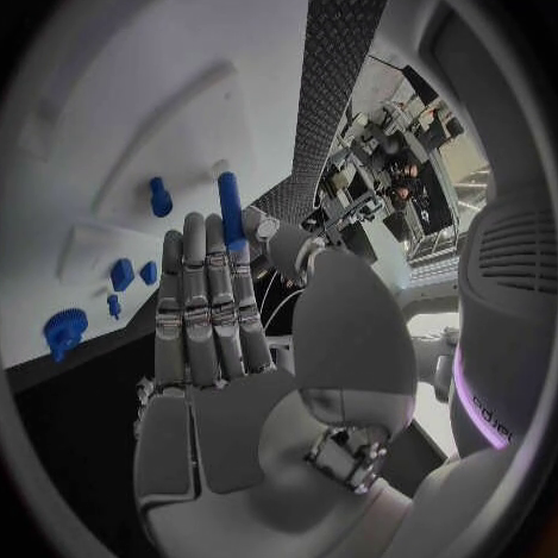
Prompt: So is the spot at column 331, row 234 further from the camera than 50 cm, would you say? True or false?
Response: true

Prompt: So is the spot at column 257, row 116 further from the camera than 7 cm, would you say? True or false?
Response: true

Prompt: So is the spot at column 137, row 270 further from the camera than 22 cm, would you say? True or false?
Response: false

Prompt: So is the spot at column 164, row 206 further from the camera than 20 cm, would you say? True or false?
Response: false

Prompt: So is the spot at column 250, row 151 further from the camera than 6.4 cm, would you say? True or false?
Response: true

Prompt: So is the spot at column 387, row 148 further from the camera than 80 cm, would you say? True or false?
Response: true

